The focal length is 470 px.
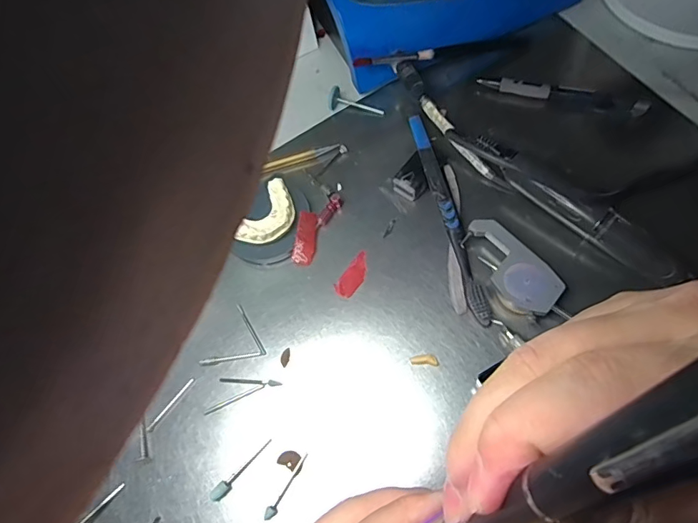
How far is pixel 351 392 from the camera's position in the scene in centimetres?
30.8

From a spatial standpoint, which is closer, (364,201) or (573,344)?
(573,344)

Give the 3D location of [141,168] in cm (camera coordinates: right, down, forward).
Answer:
(-15.7, -7.0, 37.6)

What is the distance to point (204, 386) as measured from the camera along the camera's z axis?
1.057ft

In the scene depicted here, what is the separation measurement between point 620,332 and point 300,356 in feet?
0.768

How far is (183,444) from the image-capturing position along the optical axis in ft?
1.006

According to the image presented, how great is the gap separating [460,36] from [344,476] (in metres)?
0.361

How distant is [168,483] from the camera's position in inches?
11.70

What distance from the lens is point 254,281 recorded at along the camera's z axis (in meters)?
0.353

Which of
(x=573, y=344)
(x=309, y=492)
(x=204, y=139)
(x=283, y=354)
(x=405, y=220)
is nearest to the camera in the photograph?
(x=573, y=344)

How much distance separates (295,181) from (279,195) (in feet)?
0.109

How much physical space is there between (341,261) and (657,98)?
0.961 feet

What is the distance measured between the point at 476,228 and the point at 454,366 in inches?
3.94

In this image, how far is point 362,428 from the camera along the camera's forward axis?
0.975 ft

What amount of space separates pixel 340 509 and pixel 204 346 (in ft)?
0.608

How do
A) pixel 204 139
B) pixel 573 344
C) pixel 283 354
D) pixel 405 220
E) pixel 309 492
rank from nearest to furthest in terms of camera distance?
pixel 573 344 < pixel 309 492 < pixel 283 354 < pixel 405 220 < pixel 204 139

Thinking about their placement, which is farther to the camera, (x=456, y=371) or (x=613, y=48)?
(x=613, y=48)

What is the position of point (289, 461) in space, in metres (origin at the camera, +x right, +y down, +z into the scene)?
(-0.037, 0.128, 0.291)

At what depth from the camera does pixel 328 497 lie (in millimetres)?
283

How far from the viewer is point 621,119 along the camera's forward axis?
14.65 inches

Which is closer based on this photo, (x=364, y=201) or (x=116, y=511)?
(x=116, y=511)

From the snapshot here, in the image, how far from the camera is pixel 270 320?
33.9 cm

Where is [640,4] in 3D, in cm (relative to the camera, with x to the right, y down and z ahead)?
(30.5, -26.7, 49.2)
